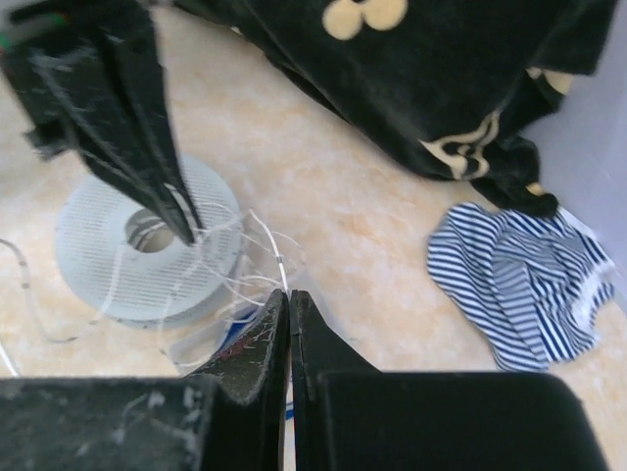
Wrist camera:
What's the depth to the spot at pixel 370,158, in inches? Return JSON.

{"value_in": 24.2}

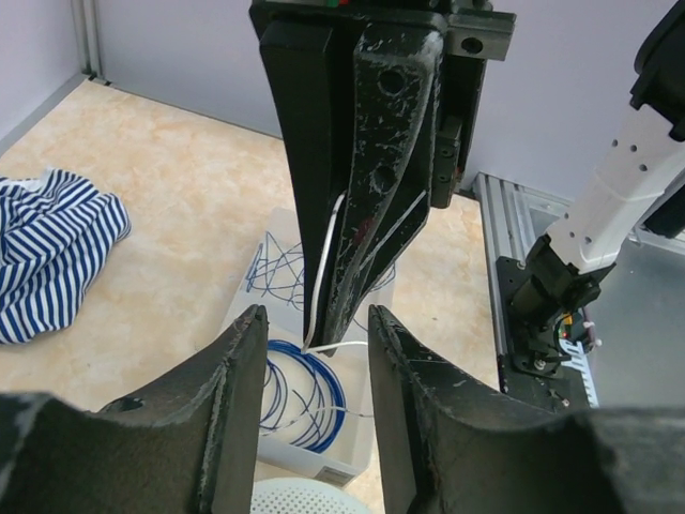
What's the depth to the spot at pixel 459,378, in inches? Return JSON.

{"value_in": 3.5}

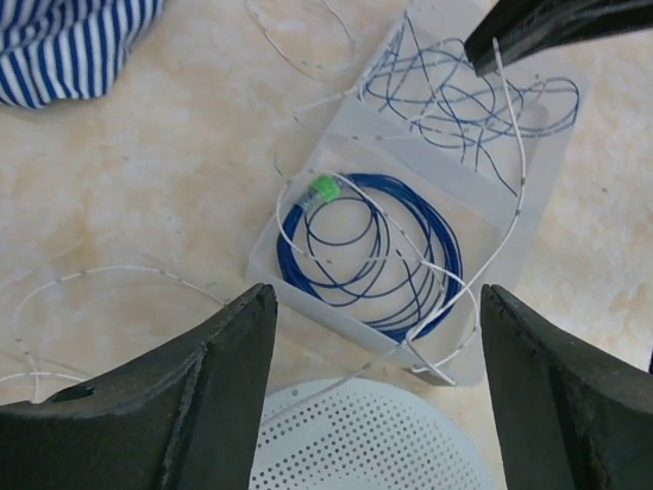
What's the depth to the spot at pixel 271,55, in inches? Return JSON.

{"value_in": 16.8}

